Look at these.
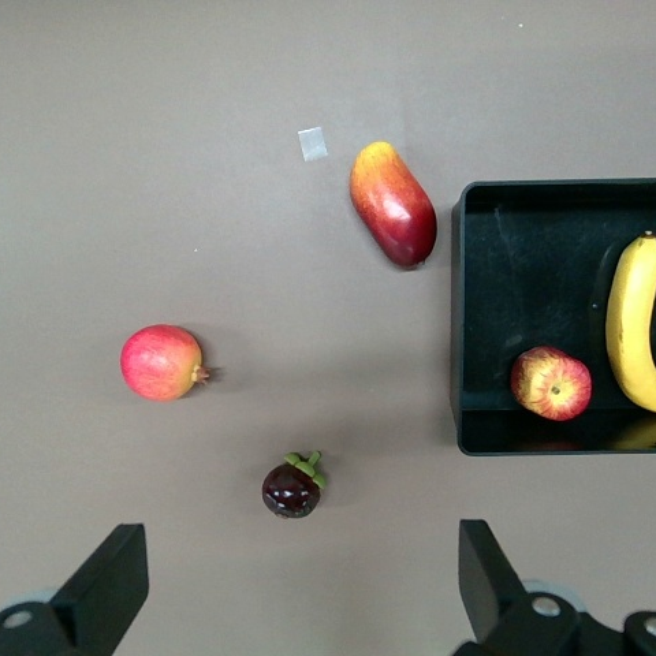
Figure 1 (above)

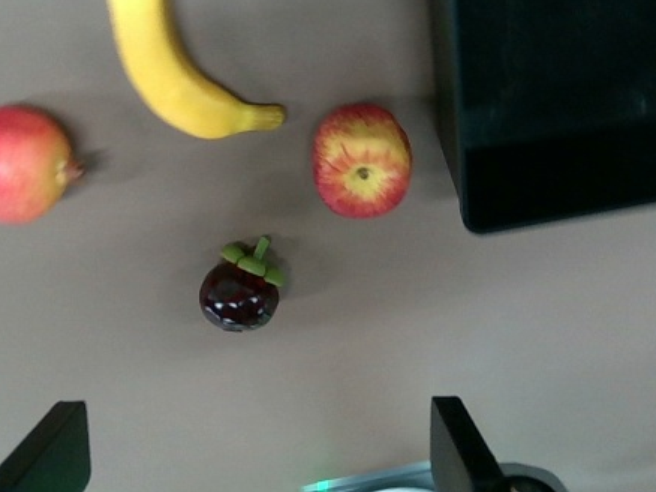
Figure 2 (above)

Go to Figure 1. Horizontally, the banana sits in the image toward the right.
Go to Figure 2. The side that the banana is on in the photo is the left.
